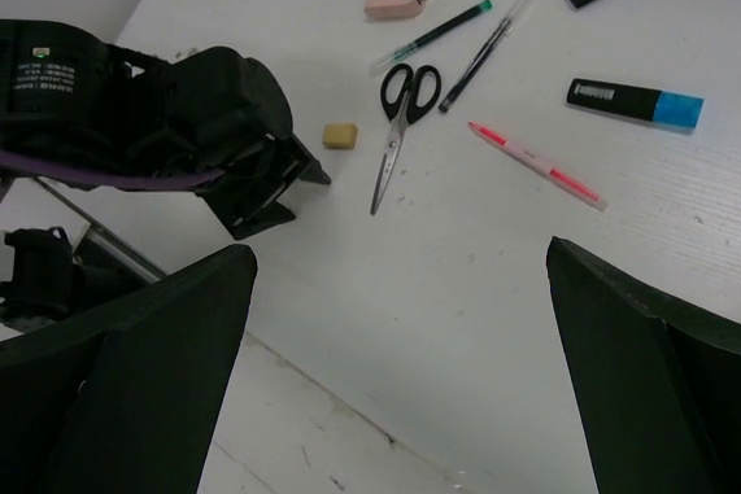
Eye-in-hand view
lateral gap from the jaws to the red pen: 0.104m right
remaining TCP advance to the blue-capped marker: 0.233m
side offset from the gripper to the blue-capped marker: 0.187m right
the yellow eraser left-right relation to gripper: left
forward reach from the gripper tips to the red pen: 0.217m
